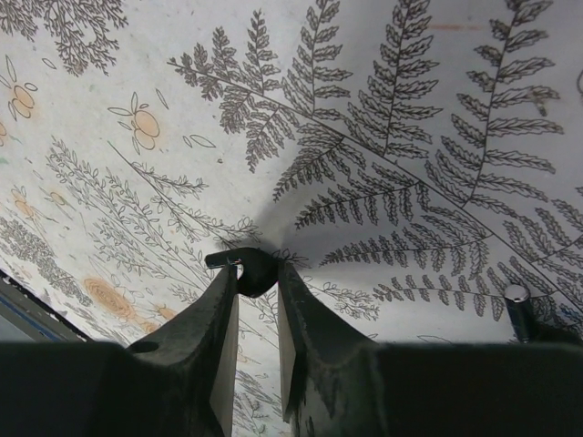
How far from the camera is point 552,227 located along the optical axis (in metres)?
0.101

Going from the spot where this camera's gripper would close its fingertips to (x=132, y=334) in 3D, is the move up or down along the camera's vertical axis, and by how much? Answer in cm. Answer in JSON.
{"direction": "down", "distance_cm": 6.5}

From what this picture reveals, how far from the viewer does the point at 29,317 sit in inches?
14.43

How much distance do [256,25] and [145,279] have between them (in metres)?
0.157

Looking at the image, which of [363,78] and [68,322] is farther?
[68,322]

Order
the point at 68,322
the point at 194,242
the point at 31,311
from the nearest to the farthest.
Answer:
1. the point at 194,242
2. the point at 68,322
3. the point at 31,311

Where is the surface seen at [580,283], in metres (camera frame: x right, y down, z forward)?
(0.076, 0.017, 0.108)

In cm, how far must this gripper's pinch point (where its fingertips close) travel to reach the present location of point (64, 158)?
10.0

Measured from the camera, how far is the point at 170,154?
0.137 meters

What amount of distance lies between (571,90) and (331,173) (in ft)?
0.186

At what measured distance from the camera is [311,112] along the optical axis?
0.346ft

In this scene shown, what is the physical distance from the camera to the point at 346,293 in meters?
0.150

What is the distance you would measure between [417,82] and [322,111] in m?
0.024

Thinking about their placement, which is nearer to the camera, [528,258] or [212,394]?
[212,394]

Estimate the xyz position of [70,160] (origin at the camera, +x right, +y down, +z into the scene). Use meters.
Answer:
(-0.096, -0.025, 0.164)

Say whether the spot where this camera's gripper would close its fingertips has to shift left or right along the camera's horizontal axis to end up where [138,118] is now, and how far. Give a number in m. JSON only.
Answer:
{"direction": "left", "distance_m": 0.040}

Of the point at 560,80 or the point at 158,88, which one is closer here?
the point at 560,80

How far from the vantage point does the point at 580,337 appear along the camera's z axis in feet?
0.394

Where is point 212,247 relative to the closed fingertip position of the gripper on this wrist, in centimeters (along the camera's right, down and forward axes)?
(-2.1, -0.8, 1.6)

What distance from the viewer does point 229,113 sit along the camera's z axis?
0.115m

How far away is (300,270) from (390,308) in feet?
0.116

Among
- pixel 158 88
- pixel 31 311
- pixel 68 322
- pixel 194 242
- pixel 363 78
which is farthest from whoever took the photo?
pixel 31 311

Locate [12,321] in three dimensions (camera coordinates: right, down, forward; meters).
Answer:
(-0.298, 0.110, 0.394)

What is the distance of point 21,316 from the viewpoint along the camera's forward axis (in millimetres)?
368

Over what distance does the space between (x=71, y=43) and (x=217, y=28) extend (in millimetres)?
56

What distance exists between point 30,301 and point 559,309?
1.250 ft

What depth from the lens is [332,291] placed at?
0.499 ft
